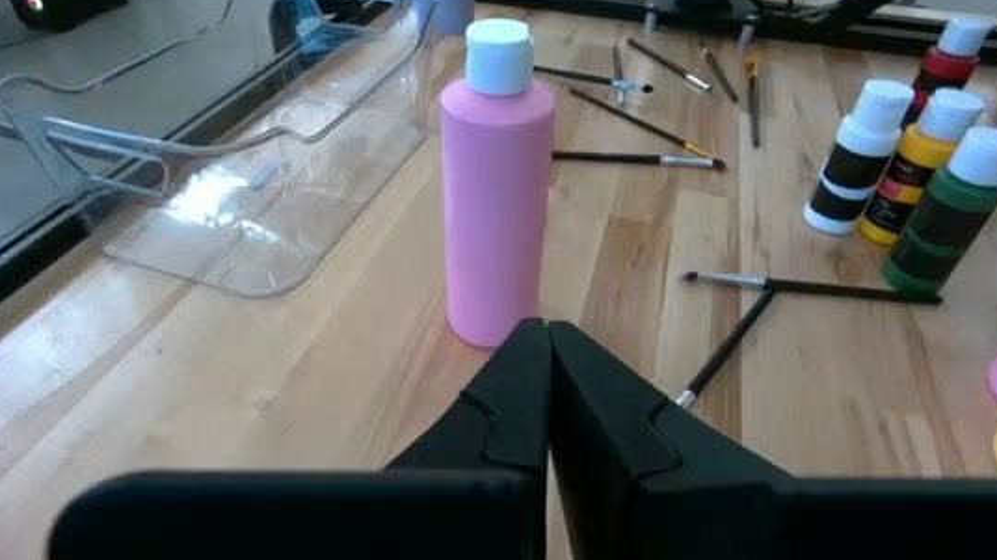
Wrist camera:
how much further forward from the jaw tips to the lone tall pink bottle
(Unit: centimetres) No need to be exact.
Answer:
16 cm
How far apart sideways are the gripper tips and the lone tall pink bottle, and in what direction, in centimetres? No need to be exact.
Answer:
1 cm to the left
